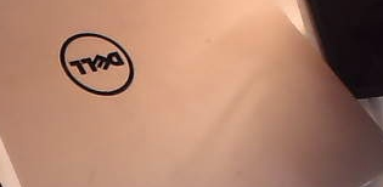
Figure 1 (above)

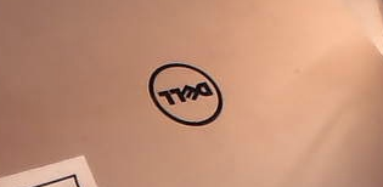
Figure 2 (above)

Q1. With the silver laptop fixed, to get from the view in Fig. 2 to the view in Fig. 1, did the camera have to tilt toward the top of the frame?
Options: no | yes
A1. no

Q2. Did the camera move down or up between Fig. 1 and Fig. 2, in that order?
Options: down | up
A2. up

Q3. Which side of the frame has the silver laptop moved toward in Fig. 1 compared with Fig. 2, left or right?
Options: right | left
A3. left

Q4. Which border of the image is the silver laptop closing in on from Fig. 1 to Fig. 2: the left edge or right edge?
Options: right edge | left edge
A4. right edge

